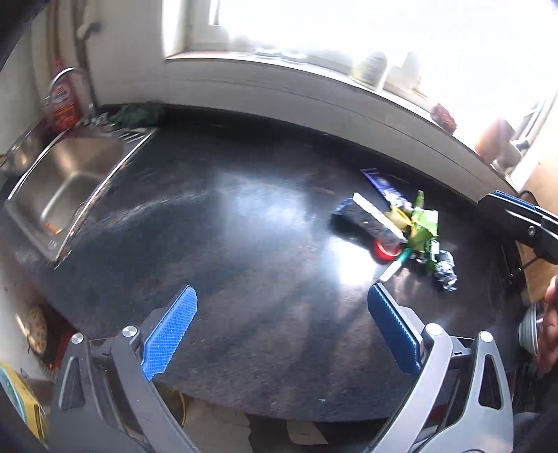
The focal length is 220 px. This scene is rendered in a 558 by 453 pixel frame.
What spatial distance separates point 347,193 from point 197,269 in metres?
0.307

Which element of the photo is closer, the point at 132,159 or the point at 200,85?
the point at 132,159

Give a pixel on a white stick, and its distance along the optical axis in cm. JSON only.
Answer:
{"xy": [391, 272], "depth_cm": 31.0}

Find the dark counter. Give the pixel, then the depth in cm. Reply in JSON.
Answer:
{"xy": [244, 244], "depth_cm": 30.8}

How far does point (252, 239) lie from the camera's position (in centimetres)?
31.6

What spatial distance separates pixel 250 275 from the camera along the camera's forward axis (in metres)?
0.283

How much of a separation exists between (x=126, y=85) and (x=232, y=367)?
71.0 centimetres

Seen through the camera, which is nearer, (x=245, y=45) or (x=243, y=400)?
(x=243, y=400)

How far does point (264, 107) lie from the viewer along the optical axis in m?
0.433

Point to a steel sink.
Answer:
[66,181]

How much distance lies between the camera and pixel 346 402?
198 millimetres

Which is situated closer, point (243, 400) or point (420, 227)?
point (243, 400)

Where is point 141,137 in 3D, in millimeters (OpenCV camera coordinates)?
(-336, -213, 406)

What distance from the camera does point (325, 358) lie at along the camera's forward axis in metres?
0.234

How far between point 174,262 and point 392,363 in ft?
1.147

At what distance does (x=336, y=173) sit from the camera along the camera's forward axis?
0.438 m

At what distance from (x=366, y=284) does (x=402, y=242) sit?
10.1 centimetres

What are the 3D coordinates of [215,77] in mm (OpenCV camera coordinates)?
(-146, -334, 382)

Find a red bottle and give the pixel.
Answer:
[63,105]

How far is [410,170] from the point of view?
17.77 inches

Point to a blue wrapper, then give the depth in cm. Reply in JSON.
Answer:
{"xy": [385, 186], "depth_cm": 42.8}

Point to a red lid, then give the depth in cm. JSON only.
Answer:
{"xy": [385, 249], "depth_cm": 33.1}

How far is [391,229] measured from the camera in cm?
32.5
